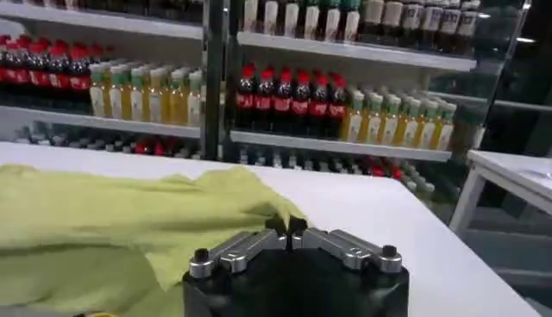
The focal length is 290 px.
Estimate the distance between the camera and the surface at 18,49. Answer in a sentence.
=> It's 101.6 centimeters away.
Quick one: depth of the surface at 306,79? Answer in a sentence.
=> It's 107.7 centimeters away.
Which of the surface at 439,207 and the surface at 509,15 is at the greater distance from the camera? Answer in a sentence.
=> The surface at 439,207 is the more distant one.
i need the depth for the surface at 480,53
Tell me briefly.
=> 104.0 centimeters from the camera.
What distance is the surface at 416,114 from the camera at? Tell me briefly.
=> Somewhere near 109.3 centimeters.
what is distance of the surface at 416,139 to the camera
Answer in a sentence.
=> That's 112.6 centimeters.
